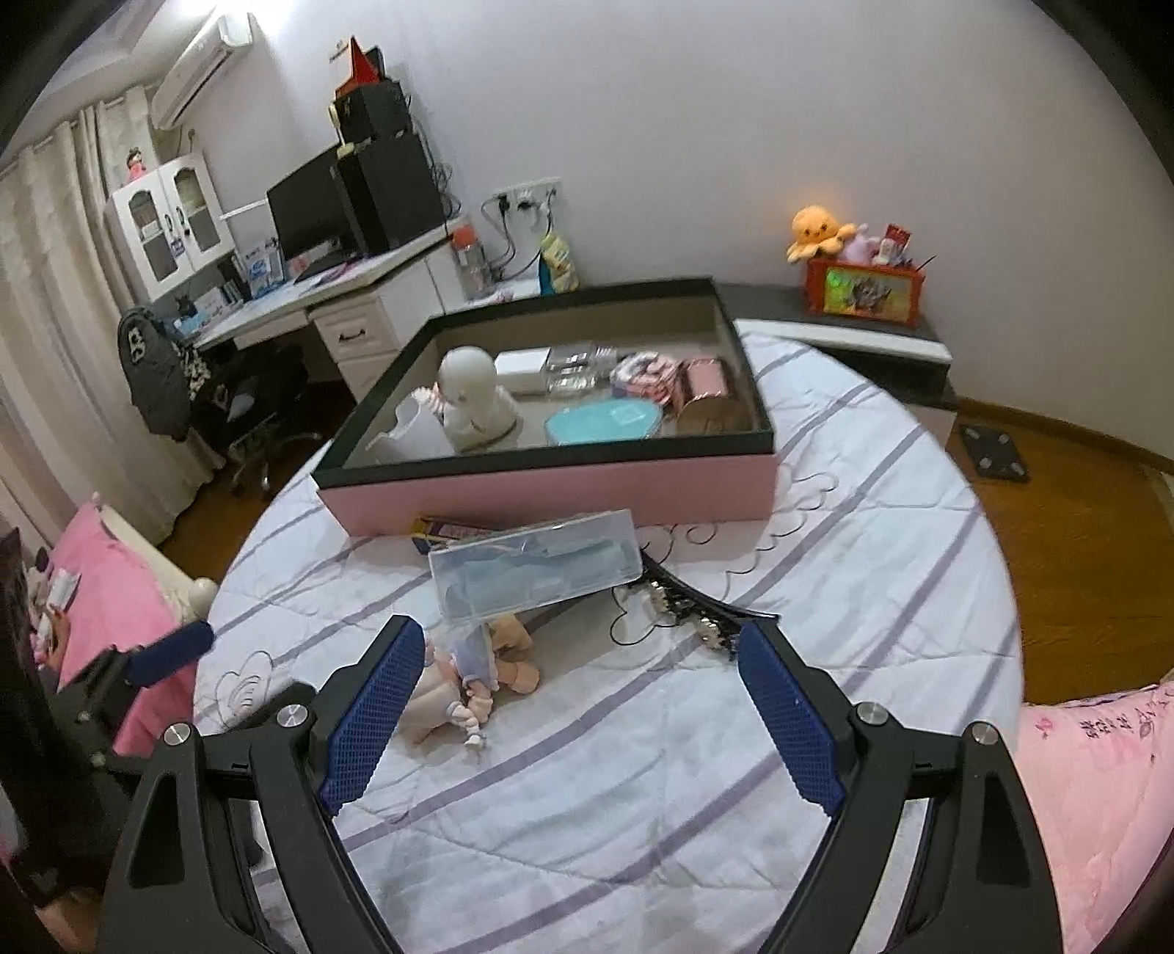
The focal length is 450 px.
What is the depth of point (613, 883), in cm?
12.8
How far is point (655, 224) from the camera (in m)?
1.186
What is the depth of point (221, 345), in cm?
142.1
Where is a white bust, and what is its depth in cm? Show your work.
Location: (478, 412)
Edge pixels: (443, 410), (497, 383)
Span in pixels = √((497 − 443)² + (410 − 383)²) = 60 px
Real span ≈ 4.3 cm
Depth = focal length × real span ÷ span in pixels = 450 × 4.3 ÷ 60 = 32.2 cm
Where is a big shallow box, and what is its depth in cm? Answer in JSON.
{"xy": [670, 478], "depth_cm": 22.5}
